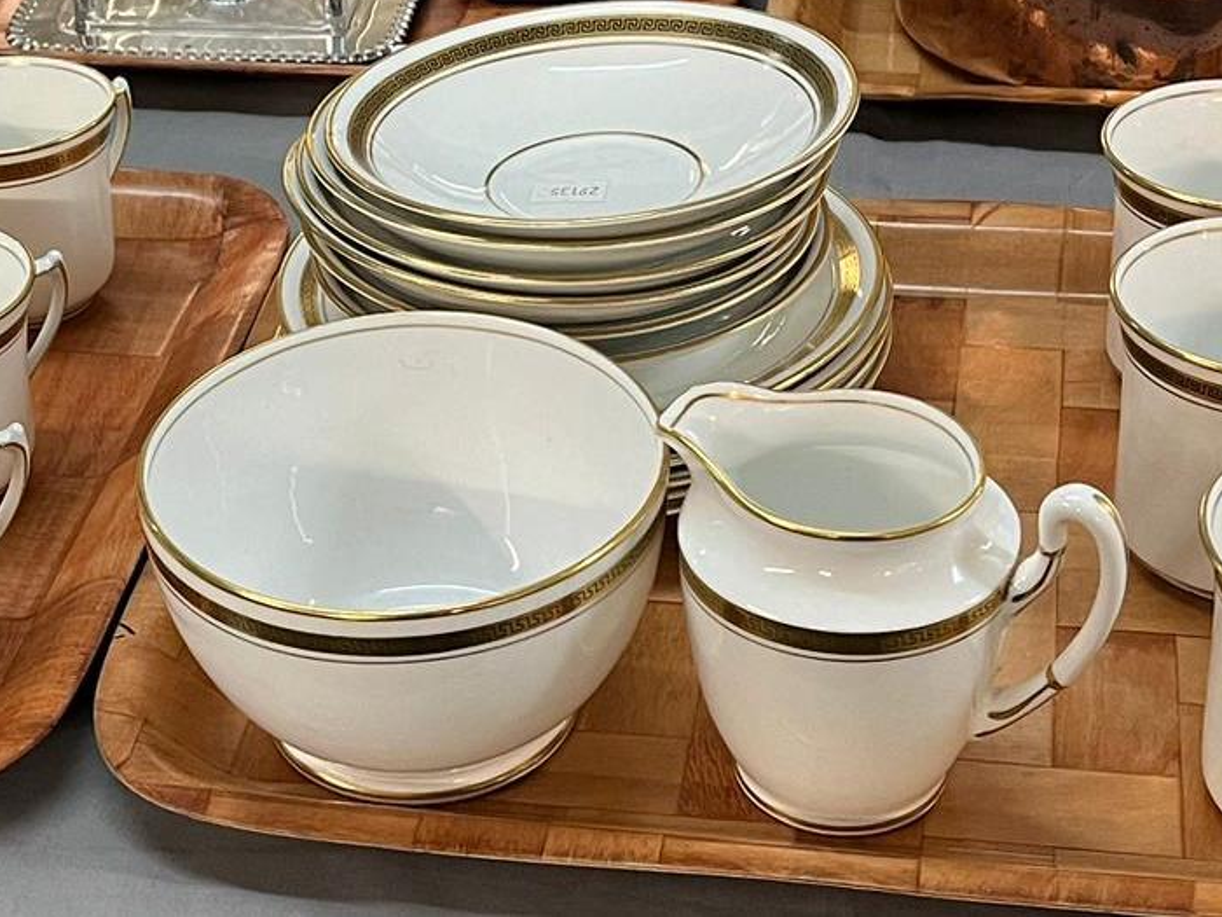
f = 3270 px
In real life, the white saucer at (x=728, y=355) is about 5 inches long.
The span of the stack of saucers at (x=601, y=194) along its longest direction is 5 inches.
